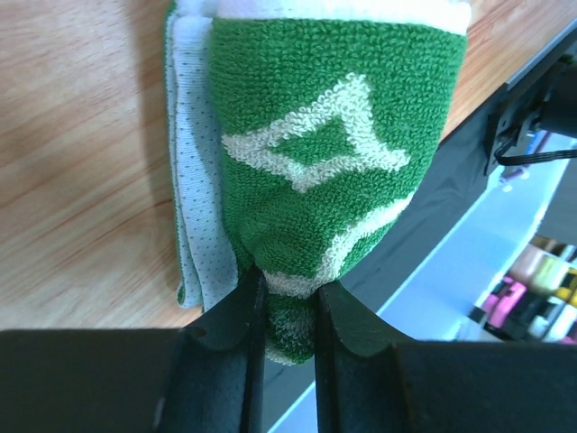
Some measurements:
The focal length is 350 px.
point column 30, row 49 observed depth: 77 mm.
viewer distance to point column 279, row 255: 107 mm.
3D dist point column 454, row 48 to point column 30, row 49: 101 mm.
point column 283, row 186 distance to camera: 100 mm.
point column 374, row 98 z distance from camera: 87 mm.
point column 390, row 104 z-depth: 88 mm.
measured depth of point column 416, row 161: 101 mm.
